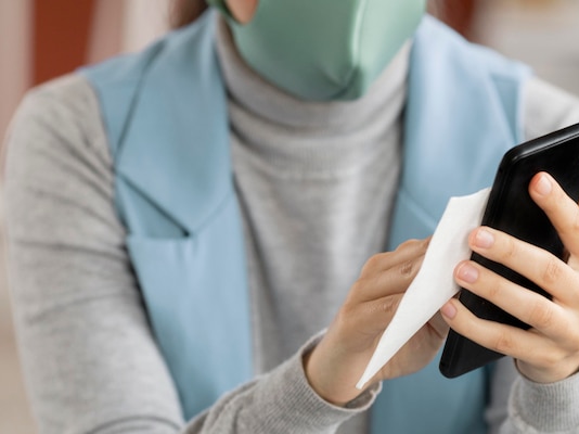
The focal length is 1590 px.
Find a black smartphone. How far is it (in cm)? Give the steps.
Position in the image: (522, 225)
Opposite edges: (452, 377), (578, 123)
Apparent span = sqrt((578 - 452)^2 + (377 - 123)^2) = 284 px
True span ≈ 15.2 cm
Distance = focal length * true span / apparent span = 1590 * 15.2 / 284 = 85.1 cm
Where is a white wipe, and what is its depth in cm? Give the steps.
Position in the image: (429, 278)
Opposite edges: (362, 386), (484, 189)
Apparent span = sqrt((484 - 362)^2 + (386 - 189)^2) = 232 px
True span ≈ 12.1 cm
Distance = focal length * true span / apparent span = 1590 * 12.1 / 232 = 82.9 cm
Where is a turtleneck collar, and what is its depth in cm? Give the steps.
Position in the image: (301, 109)
Opposite edges: (226, 83), (401, 104)
Apparent span = sqrt((401 - 226)^2 + (104 - 83)^2) = 176 px
True span ≈ 12.4 cm
Distance = focal length * true span / apparent span = 1590 * 12.4 / 176 = 112.0 cm
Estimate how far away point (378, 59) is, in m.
1.046
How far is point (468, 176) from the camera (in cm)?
109.8
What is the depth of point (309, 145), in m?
1.114
